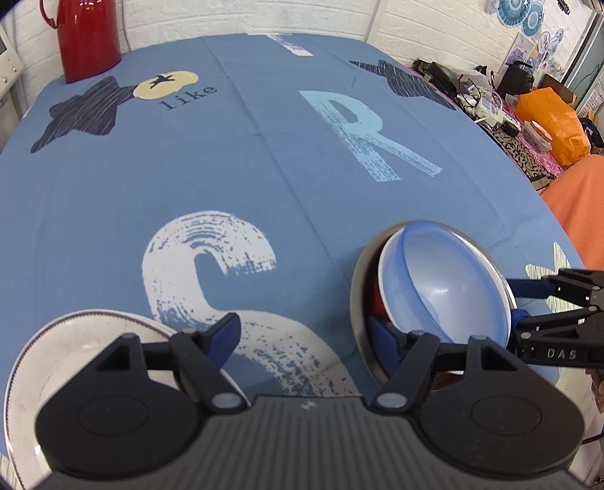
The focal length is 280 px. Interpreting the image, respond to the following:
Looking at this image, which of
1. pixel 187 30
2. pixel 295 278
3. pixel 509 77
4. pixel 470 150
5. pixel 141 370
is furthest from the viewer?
pixel 509 77

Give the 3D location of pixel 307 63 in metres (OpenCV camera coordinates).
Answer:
(-0.007, -0.356, 0.451)

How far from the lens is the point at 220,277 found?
0.20m

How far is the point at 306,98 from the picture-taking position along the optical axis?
0.36m

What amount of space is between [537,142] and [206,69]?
1.10 meters

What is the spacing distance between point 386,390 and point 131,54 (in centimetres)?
73.1

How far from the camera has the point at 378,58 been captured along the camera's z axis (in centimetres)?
57.1

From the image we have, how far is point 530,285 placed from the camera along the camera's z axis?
0.658ft

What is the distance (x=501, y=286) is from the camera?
0.17 m

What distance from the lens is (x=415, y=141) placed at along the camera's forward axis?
0.36 metres

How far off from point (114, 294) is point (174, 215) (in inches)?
3.32

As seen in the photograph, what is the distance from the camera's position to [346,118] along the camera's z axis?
351 millimetres

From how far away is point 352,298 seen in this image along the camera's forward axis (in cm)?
15.6

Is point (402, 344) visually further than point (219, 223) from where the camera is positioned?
No

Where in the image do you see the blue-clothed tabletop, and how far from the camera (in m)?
[245,158], 0.269 m

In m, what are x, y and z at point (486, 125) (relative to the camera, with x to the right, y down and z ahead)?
(0.560, -0.401, 0.708)

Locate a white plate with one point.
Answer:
[49,346]

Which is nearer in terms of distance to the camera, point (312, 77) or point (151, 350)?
point (151, 350)

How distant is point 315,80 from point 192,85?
7.83 inches
